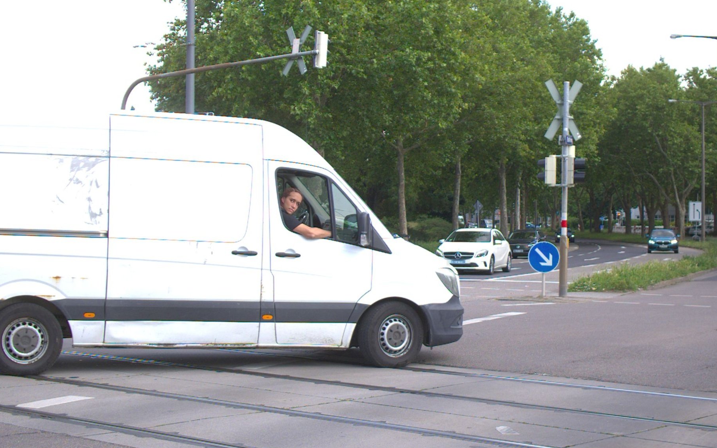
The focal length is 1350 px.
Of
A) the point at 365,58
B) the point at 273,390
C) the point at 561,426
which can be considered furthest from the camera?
the point at 365,58

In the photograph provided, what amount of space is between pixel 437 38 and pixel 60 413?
37.6 metres

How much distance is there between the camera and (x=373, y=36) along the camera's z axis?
45786 millimetres

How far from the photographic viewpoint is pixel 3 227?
12567 mm

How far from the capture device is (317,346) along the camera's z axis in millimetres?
13470

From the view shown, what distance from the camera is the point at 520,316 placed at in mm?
20680

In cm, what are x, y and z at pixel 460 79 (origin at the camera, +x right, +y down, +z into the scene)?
(375, -526, 4960)

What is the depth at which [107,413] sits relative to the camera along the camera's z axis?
10.4m

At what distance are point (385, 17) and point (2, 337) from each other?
42593 mm

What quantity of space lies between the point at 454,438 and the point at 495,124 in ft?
178

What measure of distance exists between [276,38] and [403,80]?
15.1 feet

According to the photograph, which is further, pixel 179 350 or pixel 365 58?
pixel 365 58

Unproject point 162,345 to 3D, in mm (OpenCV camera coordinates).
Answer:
(-1891, 1171, 13056)

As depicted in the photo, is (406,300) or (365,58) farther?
(365,58)

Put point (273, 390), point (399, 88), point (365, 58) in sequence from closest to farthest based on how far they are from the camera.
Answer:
point (273, 390), point (365, 58), point (399, 88)

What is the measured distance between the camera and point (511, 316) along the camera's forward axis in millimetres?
20619

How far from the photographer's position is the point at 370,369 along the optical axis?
1362 centimetres

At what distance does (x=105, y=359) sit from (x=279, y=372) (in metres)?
2.24

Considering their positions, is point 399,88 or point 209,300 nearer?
point 209,300

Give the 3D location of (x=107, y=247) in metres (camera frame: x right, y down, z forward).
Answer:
(-2.39, 0.22, 12.84)

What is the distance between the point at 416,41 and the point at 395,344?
32863 mm

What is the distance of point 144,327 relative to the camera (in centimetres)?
1296

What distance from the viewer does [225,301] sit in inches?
519
